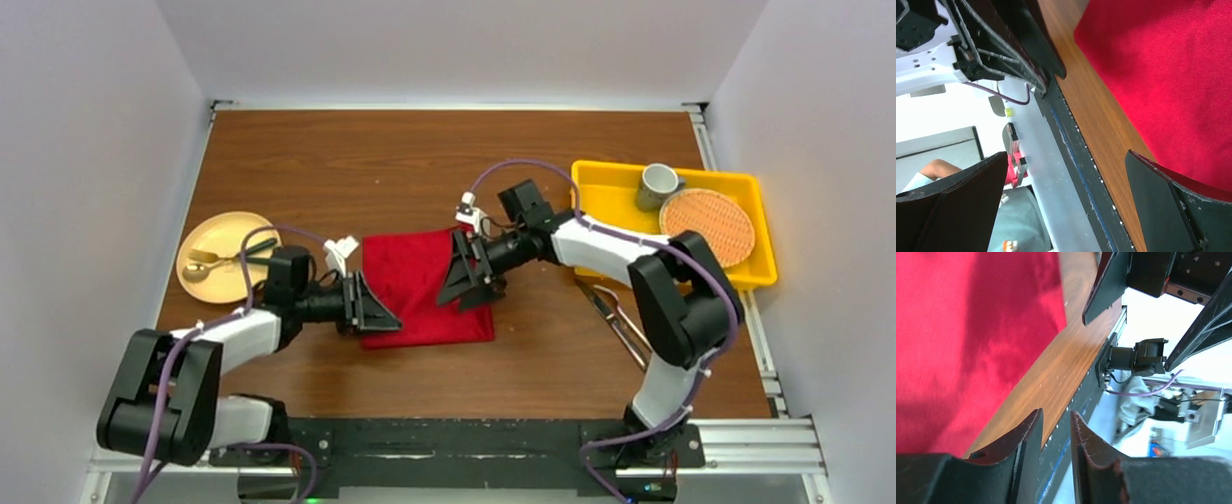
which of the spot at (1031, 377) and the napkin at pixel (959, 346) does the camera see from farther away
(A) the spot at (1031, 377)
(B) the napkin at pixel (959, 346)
(A)
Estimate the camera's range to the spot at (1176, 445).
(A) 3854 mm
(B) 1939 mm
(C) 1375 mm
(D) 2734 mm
(D)
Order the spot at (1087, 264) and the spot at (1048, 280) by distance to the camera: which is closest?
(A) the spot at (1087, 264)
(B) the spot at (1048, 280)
(B)
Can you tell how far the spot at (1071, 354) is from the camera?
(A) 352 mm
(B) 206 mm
(A)
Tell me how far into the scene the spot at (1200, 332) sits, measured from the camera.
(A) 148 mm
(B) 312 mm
(A)
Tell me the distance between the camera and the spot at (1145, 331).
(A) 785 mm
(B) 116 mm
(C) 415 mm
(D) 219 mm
(A)
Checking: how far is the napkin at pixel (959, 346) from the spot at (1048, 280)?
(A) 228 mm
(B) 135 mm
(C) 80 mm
(B)
